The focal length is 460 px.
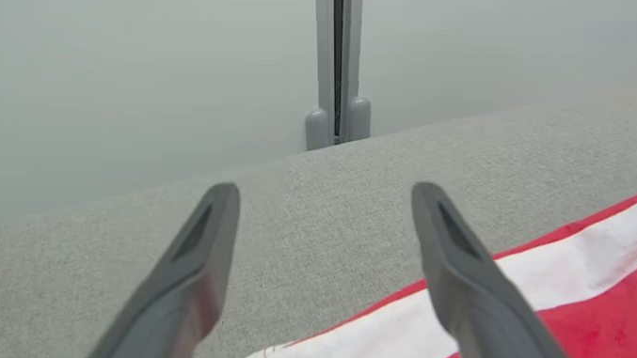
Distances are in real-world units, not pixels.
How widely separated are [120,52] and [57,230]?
0.32 m

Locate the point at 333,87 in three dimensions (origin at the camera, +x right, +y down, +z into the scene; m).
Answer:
(0.024, -0.151, 0.750)

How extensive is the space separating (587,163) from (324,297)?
26.3 cm

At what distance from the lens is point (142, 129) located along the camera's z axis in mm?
666

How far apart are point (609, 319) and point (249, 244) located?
0.22 metres

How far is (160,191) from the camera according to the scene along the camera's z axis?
1.306 ft

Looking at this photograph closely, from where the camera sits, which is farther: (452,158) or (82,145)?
(82,145)

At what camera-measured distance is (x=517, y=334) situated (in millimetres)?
68

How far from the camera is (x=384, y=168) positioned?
396 mm

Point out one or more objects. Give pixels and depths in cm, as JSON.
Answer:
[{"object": "garment", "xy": [634, 348], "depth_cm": 21.8}]

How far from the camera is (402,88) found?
2.655 ft

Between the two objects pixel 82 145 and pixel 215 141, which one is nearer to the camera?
pixel 82 145

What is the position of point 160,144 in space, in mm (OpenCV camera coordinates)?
(-235, -53, 690)

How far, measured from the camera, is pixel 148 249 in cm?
32.7

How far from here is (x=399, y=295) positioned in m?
0.25

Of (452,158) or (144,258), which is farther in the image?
(452,158)

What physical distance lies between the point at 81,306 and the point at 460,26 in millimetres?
713

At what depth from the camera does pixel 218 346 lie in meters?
0.26
